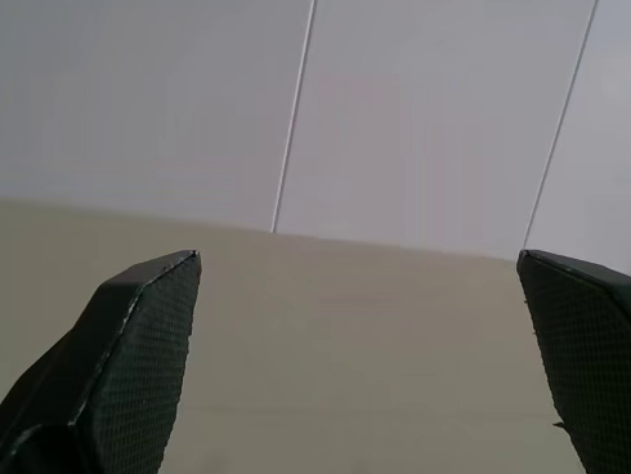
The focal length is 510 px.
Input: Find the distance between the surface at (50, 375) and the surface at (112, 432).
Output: Measured point to point, the surface at (50, 375) and the surface at (112, 432) are 10 millimeters apart.
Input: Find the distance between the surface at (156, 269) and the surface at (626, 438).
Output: Measured point to point, the surface at (156, 269) and the surface at (626, 438) are 75 millimeters apart.
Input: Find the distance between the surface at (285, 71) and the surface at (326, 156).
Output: Measured point to point, the surface at (285, 71) and the surface at (326, 156) are 118 millimeters apart.
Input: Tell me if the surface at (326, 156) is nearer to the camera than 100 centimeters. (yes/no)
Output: Yes.
